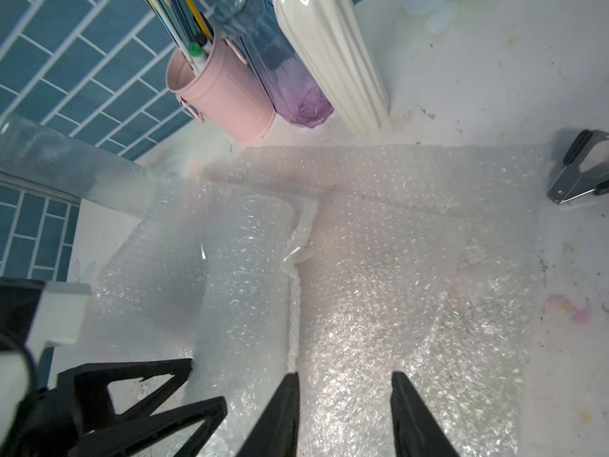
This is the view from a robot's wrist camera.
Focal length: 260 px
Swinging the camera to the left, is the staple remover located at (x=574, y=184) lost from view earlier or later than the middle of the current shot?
Earlier
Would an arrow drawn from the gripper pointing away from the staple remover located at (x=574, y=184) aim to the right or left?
Left
